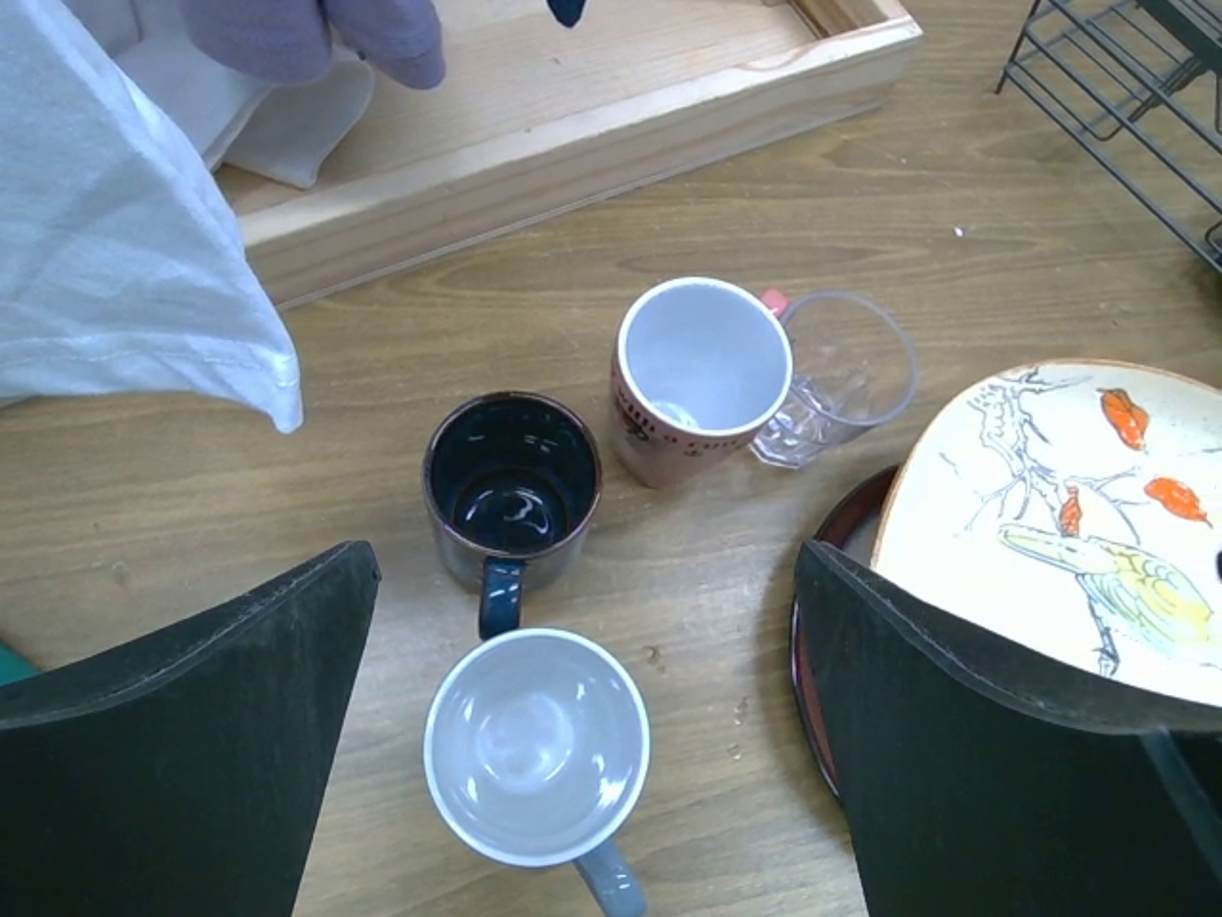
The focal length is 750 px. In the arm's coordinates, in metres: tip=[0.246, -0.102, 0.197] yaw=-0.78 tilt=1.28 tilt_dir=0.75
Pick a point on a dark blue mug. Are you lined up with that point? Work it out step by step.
Dark blue mug: pixel (510, 459)
Going straight down, the gripper lands at: (549, 648)
Offset right in the image ≈ -0.017 m
Offset up in the image ≈ 0.085 m
Image right, in the arm's axes = (cos(yaw), sin(yaw)) = (cos(-0.78), sin(-0.78)) = (0.711, -0.703)
Image up, in the arm's axes = (-sin(yaw), cos(yaw)) = (0.703, 0.711)
Move = offset right × image right + offset up × image up = -0.017 × (0.711, -0.703) + 0.085 × (0.703, 0.711) = (0.048, 0.072) m
Goal = tip + move = (0.246, -0.102) + (0.048, 0.072) = (0.294, -0.030) m
Length of the move = √(0.048² + 0.072²) = 0.087 m
Lined up (within 0.02 m)? 0.087 ≥ 0.02, so no
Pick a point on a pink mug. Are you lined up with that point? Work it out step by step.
Pink mug: pixel (701, 363)
Going straight down, the gripper lands at: (549, 648)
Offset right in the image ≈ 0.066 m
Offset up in the image ≈ 0.133 m
Image right, in the arm's axes = (cos(yaw), sin(yaw)) = (cos(-0.78), sin(-0.78)) = (0.711, -0.703)
Image up, in the arm's axes = (-sin(yaw), cos(yaw)) = (0.703, 0.711)
Move = offset right × image right + offset up × image up = 0.066 × (0.711, -0.703) + 0.133 × (0.703, 0.711) = (0.140, 0.048) m
Goal = tip + move = (0.246, -0.102) + (0.140, 0.048) = (0.386, -0.054) m
Length of the move = √(0.140² + 0.048²) = 0.148 m
Lined up (within 0.02 m)? 0.148 ≥ 0.02, so no
